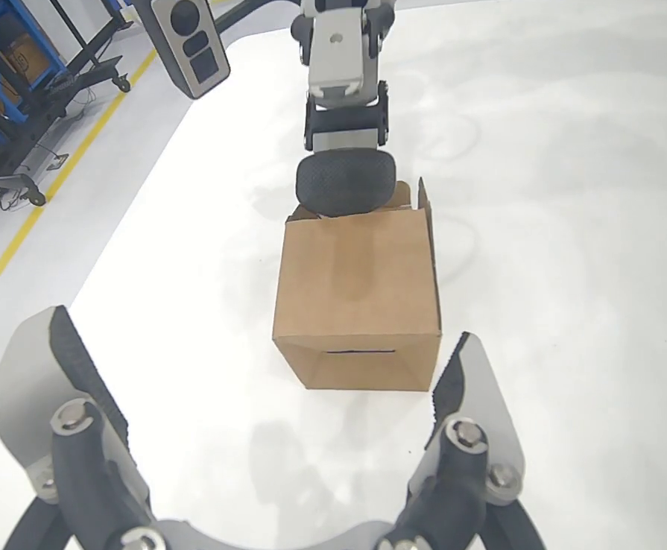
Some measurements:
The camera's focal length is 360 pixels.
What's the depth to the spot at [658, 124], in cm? 34.0cm
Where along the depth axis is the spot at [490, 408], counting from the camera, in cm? 9.6cm
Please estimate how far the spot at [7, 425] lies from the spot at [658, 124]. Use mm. 472mm
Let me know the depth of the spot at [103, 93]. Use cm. 227.1cm
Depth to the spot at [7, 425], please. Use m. 0.061m
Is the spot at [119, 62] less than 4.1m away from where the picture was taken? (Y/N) Y
